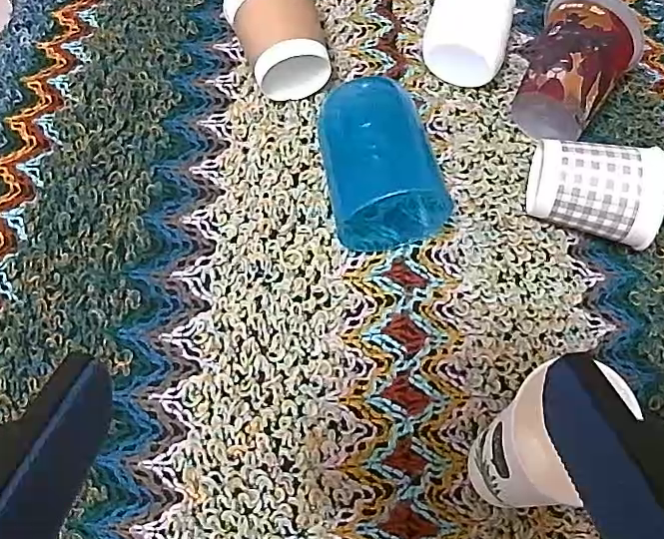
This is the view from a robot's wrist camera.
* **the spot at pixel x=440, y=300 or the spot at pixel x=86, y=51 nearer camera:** The spot at pixel x=440, y=300
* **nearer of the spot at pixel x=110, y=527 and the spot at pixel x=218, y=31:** The spot at pixel x=110, y=527
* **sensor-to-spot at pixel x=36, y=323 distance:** 0.34 m
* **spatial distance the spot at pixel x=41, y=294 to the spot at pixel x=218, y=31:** 0.25 m
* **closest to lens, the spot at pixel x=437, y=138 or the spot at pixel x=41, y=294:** The spot at pixel x=41, y=294
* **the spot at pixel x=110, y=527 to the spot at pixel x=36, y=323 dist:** 0.13 m
